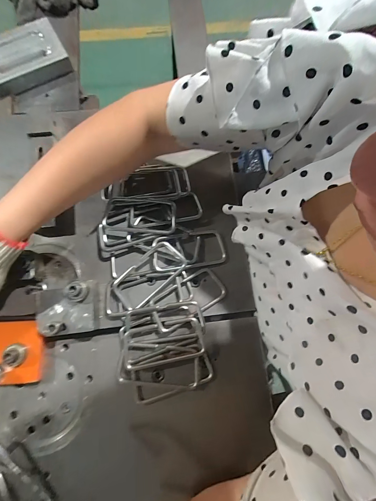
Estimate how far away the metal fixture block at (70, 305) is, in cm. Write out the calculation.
Opposite edges: (37, 309), (97, 309)
Actual span ≈ 7.9 cm
Span in pixels = 97 − 37 = 60 px
Focal length ≈ 250 px
Depth = focal length × actual span ÷ span in pixels = 250 × 7.9 ÷ 60 = 32.9 cm
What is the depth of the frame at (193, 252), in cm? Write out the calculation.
Opposite edges: (159, 247), (222, 239)
Actual span ≈ 9.2 cm
Span in pixels = √((222 − 159)² + (247 − 239)²) = 64 px
Depth = focal length × actual span ÷ span in pixels = 250 × 9.2 ÷ 64 = 35.9 cm
